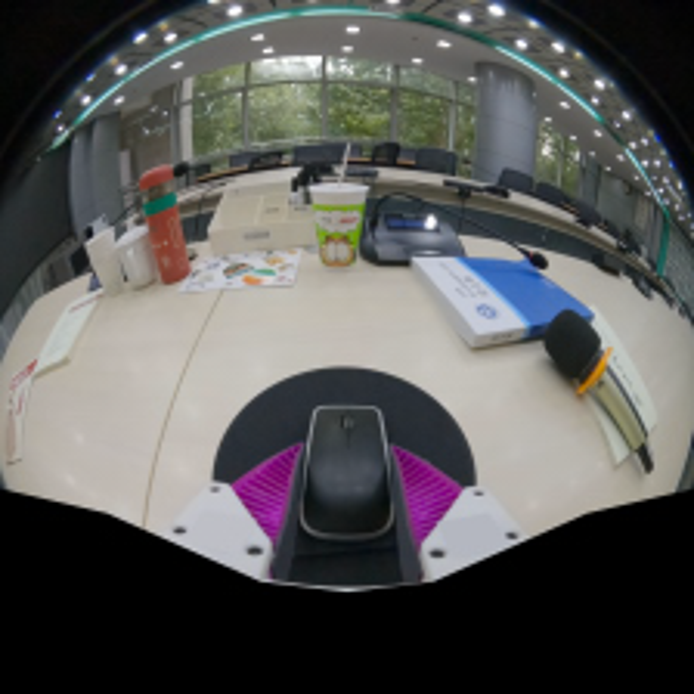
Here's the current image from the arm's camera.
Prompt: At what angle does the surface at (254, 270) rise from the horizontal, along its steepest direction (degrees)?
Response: Roughly 0 deg.

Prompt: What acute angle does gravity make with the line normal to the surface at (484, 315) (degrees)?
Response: Roughly 2 deg.

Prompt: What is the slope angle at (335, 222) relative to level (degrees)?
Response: Roughly 87 deg.

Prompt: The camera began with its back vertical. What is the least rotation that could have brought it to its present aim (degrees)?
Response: Roughly 43 deg.

